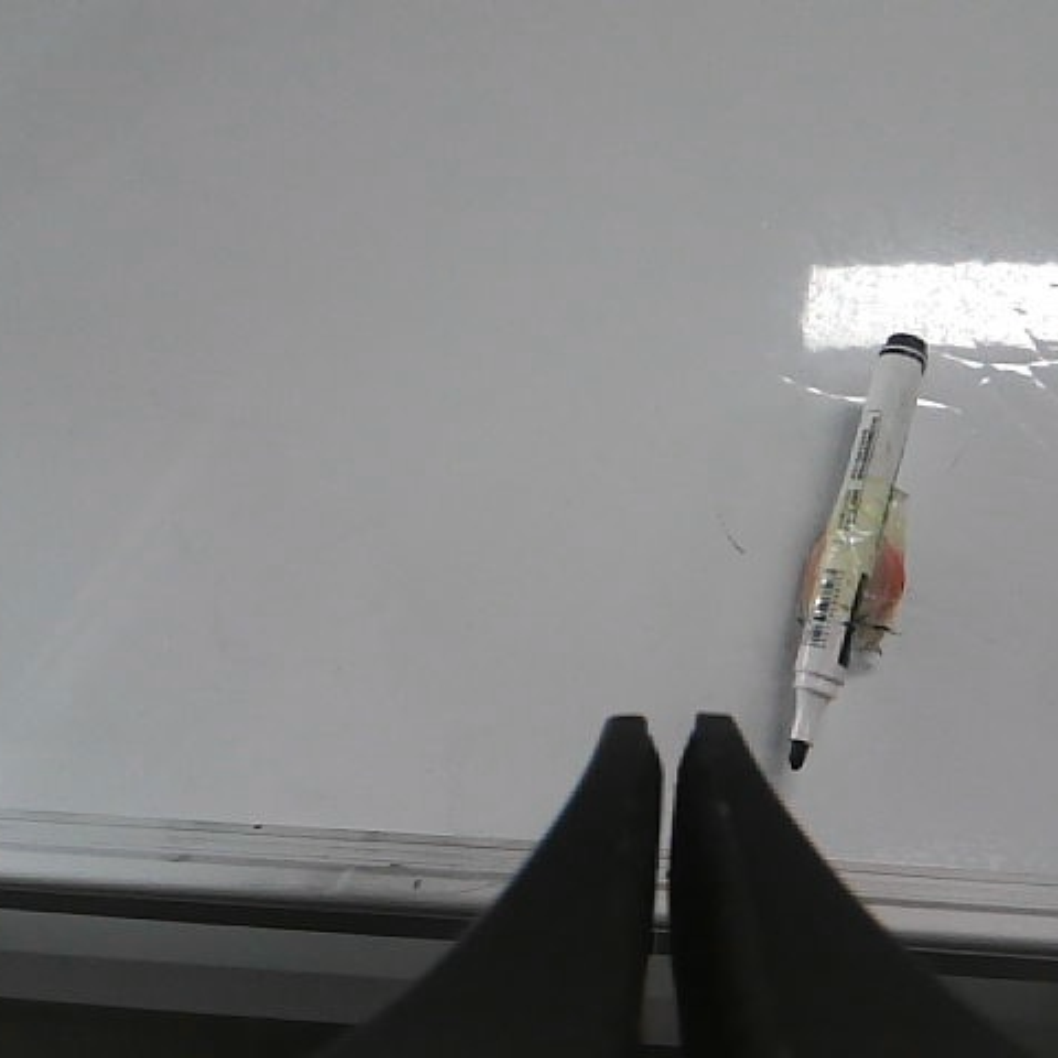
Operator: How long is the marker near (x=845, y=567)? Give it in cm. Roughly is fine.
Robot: 13 centimeters.
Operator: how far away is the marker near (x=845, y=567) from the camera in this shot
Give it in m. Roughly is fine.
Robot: 0.31 meters.
